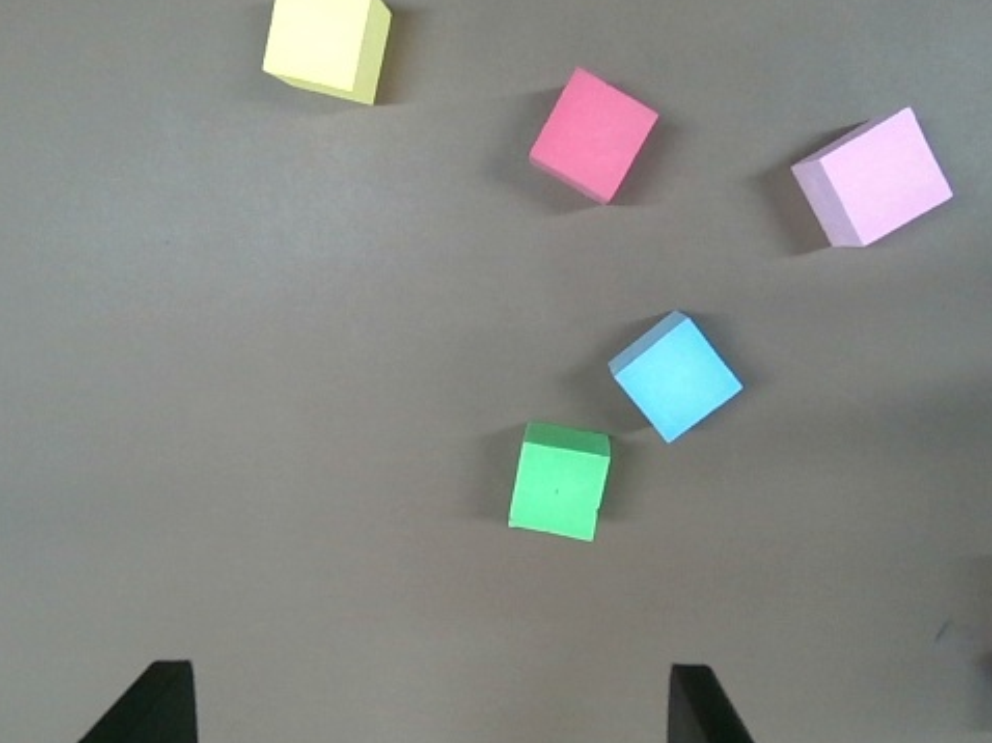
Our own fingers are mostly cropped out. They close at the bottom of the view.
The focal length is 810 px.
### Which way is the pink foam cube at 596,127 from the hand, and how far along each of the hand's axes?
8.1 centimetres to the right, 20.6 centimetres up, 35.3 centimetres forward

### Where is the green cube at 565,461 left-right relative to the gripper fingers, and how far?
6.6 centimetres to the right

### The light blue block at 671,372 closer than 20 centimetres to the fingertips? Return a boolean.
false

### How far in front of the tool tip does the green cube at 565,461 sit along the gripper's axis, ignoring sideways offset?
~37.9 centimetres

